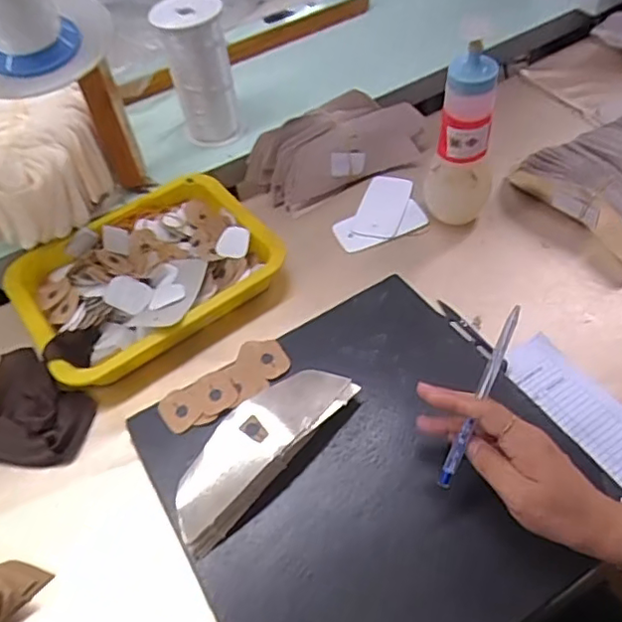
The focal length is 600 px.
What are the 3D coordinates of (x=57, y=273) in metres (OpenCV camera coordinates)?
(-0.276, -0.041, 0.656)

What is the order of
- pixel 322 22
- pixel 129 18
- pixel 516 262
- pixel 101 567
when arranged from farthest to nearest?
pixel 322 22 > pixel 129 18 > pixel 516 262 > pixel 101 567

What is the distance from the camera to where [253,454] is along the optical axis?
19.01 inches

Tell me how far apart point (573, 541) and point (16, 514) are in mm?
441

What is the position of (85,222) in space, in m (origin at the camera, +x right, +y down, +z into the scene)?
(-0.250, -0.099, 0.672)

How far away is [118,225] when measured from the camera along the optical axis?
668mm

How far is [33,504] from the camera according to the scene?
1.703ft

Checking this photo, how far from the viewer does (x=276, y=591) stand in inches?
17.11

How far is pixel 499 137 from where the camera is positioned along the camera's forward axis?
0.827 meters

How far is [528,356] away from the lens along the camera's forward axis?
1.861ft

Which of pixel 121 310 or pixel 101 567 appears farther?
pixel 121 310

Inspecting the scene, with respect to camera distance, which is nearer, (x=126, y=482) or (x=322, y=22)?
(x=126, y=482)

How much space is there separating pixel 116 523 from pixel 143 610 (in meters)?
0.075

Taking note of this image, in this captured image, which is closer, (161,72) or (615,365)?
(615,365)

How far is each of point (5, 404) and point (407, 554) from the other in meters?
0.385

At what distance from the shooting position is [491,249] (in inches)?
25.81

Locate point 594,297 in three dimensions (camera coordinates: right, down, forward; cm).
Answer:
(28.3, -1.3, 60.5)

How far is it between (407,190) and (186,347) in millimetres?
319

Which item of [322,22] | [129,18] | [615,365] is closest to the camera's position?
[615,365]

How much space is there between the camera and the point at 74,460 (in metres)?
0.541

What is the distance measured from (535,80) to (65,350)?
685 mm

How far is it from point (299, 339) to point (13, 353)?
28.4 centimetres

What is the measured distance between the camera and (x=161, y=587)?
0.465 m
